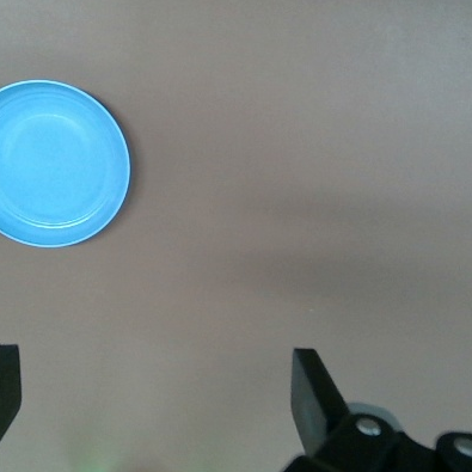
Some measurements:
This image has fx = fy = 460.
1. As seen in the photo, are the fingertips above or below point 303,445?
Above
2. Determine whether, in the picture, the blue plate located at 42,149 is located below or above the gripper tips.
Above
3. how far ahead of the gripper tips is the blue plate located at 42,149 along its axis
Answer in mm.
About 397 mm
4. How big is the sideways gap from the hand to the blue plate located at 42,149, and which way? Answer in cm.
Left by 16.2 cm
